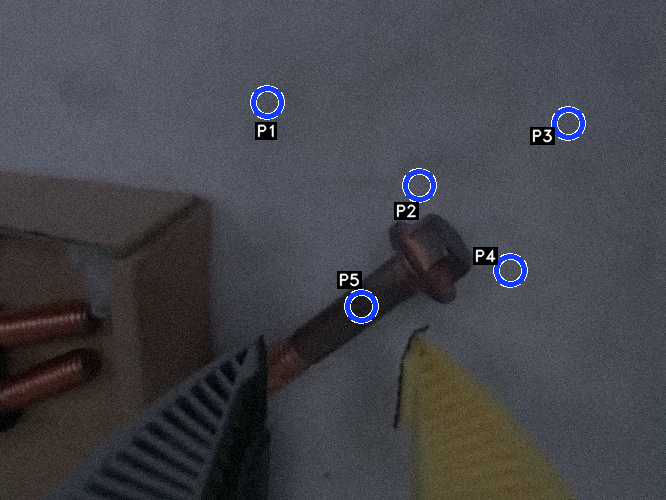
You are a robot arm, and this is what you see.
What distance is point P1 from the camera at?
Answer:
13.8 cm
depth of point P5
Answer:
15.6 cm
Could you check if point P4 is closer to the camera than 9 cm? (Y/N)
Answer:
N
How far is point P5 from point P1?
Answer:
5.7 cm
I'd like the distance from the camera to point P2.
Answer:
15.0 cm
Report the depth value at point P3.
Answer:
14.8 cm
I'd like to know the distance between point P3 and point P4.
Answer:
4.0 cm
